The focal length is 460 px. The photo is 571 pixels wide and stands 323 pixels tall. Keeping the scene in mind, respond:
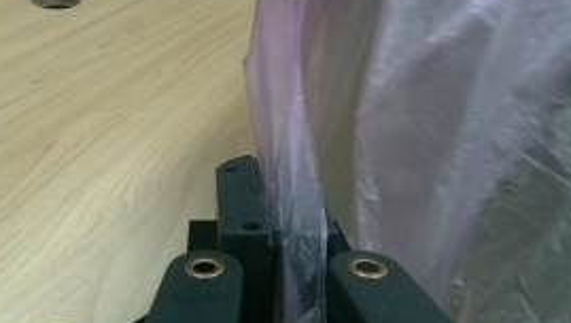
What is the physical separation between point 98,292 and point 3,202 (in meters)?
0.085

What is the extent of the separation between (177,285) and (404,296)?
0.034 meters

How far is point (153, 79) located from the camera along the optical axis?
14.67 inches

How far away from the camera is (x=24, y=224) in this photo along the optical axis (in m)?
0.239

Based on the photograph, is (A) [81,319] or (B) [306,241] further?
(A) [81,319]

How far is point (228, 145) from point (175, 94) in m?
0.072

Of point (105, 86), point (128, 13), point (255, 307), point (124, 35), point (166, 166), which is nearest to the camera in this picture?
point (255, 307)

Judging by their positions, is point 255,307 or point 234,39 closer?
point 255,307

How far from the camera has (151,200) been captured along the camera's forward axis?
27.3cm

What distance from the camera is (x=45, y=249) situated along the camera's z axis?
23.0 cm

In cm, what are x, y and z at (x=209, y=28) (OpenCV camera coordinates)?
(-7.7, -13.2, 45.9)

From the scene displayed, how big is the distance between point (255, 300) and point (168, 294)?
0.023 metres

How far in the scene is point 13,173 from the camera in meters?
0.264

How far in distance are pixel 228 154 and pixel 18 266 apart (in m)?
0.154

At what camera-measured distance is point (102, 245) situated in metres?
0.241

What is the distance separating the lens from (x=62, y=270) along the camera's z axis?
0.223 m

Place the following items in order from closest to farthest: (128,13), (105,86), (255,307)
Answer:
(255,307)
(105,86)
(128,13)

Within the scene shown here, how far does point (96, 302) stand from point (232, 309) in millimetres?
181

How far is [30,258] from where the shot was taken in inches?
8.82

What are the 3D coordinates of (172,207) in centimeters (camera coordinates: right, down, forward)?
(-6.9, 2.8, 27.3)

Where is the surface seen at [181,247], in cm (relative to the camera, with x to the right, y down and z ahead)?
(-5.9, 4.8, 25.2)

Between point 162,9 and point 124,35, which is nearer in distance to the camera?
point 124,35

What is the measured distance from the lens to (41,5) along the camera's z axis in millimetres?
432
